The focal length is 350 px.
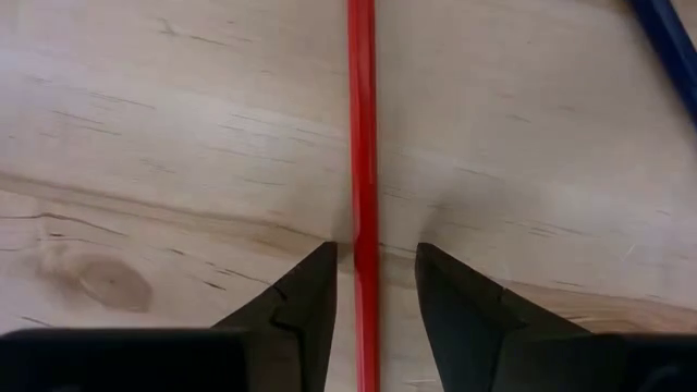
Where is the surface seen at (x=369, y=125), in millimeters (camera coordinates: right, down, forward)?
(5, -21, 102)

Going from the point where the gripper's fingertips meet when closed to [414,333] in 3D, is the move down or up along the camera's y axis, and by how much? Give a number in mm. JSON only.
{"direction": "down", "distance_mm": 25}

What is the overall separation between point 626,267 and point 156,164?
0.490 ft

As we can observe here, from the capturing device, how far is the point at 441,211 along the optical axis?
4.24 inches

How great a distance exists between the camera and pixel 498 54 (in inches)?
3.93

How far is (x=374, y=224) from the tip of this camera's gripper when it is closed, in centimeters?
1.2

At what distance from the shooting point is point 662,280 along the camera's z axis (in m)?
0.109

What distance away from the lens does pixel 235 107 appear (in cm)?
10.5

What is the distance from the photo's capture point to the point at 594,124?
102 millimetres

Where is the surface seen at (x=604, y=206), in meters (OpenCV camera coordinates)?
(0.077, 0.002, 0.106)

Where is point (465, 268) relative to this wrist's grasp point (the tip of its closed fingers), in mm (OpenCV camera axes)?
(17, -2, -25)

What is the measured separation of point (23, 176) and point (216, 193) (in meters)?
0.062

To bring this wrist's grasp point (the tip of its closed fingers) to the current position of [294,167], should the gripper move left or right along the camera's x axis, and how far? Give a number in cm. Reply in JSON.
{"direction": "left", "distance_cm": 2.7}

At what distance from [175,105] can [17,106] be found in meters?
0.049

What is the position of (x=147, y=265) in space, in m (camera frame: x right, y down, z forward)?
(-0.066, 0.022, 0.114)

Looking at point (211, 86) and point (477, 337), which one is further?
point (211, 86)

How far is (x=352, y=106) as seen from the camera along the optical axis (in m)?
0.102

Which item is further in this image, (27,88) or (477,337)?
(27,88)

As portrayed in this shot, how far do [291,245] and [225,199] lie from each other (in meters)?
0.025

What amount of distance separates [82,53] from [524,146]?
0.440ft

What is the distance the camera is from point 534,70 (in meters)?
0.100

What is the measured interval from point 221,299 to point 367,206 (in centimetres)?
5.7

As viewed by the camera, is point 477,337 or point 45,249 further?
point 45,249

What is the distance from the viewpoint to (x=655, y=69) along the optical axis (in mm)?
99

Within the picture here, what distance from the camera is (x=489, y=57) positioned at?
0.100 meters
